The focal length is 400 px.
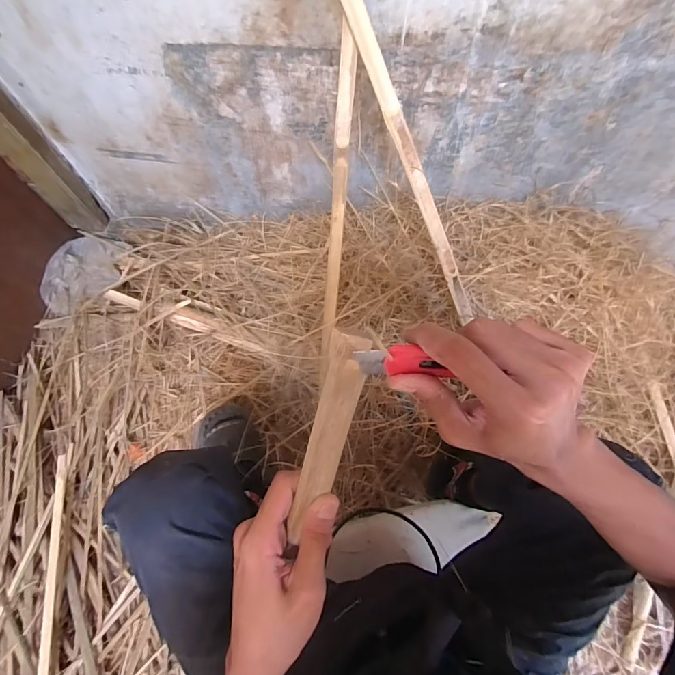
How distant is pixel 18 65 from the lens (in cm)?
78.5

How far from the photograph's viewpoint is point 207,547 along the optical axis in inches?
16.42

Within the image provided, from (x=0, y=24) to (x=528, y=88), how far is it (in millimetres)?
941

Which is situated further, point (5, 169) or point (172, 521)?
point (5, 169)

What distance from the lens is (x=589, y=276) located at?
2.624 feet

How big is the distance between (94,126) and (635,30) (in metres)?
1.020

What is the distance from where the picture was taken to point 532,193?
87.0 cm

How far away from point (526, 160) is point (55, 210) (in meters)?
1.200

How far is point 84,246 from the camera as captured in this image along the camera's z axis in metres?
1.131

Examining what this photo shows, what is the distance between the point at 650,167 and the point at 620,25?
0.979 ft

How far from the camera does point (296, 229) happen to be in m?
1.051

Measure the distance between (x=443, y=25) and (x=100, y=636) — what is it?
1.245 meters

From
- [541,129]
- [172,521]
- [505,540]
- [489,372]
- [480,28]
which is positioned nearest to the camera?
[489,372]

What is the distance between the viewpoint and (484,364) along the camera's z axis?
0.236 metres

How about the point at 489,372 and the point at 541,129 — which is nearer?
the point at 489,372

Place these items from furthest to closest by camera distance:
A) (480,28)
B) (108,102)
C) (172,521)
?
(108,102) > (480,28) > (172,521)

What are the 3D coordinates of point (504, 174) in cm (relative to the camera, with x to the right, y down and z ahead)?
(35.5, -34.6, 85.1)

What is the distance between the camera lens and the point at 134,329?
0.964m

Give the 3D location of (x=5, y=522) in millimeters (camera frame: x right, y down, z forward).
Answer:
(-707, 394, 852)

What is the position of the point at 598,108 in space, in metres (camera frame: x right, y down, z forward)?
(0.452, -0.396, 0.693)

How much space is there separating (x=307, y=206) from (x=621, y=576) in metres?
0.913

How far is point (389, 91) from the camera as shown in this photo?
0.591 metres

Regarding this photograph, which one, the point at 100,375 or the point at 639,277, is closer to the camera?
the point at 639,277
